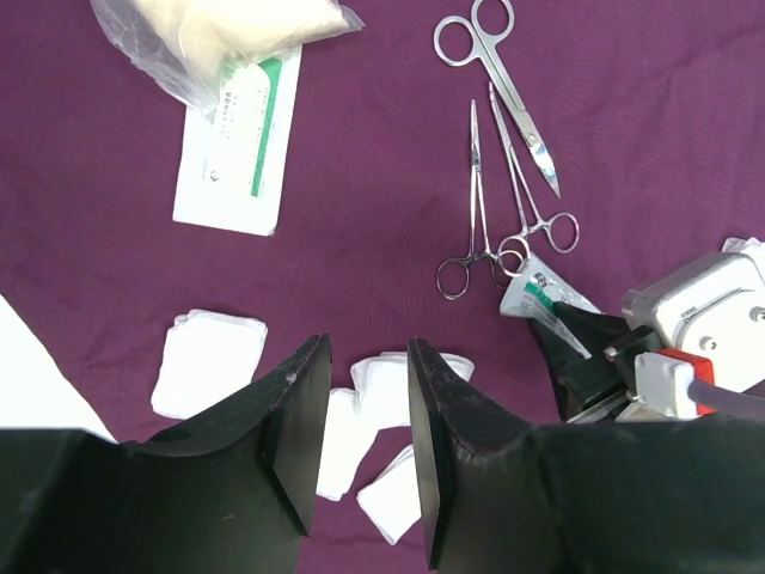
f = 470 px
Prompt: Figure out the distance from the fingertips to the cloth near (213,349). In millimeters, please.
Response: 176mm

